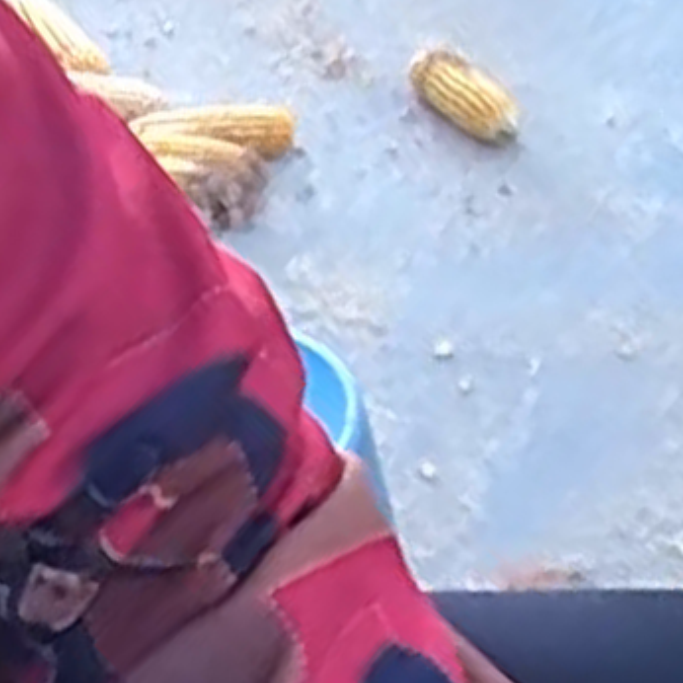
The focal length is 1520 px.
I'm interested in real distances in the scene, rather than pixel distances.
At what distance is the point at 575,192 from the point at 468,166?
100 mm

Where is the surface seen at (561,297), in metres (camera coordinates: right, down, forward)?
(0.174, -0.035, 1.202)

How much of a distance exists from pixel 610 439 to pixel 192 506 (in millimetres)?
872

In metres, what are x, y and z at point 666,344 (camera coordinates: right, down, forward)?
(0.247, 0.002, 1.154)

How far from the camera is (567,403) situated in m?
1.135

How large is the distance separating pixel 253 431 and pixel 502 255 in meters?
1.028

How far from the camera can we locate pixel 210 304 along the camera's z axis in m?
0.262

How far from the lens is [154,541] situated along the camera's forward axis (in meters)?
0.270

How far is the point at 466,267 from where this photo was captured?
129.5cm

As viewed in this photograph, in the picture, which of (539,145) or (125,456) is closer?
(125,456)

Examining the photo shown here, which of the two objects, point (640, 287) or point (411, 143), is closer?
point (640, 287)

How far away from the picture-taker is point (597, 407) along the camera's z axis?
3.692 feet

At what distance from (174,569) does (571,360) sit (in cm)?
90.3

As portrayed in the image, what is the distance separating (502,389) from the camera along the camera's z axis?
116.0cm

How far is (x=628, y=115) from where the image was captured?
1440 millimetres

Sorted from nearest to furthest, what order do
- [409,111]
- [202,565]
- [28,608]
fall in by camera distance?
[28,608], [202,565], [409,111]

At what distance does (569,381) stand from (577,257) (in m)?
0.134

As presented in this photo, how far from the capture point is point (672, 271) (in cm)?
125.7

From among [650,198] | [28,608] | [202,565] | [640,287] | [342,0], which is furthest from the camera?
[342,0]

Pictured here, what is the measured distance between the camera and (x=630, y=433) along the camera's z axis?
1110 millimetres

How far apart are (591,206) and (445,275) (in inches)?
6.24

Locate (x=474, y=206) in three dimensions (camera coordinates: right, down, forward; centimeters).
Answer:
(11.8, -12.0, 134.4)

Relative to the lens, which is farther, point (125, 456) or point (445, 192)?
point (445, 192)
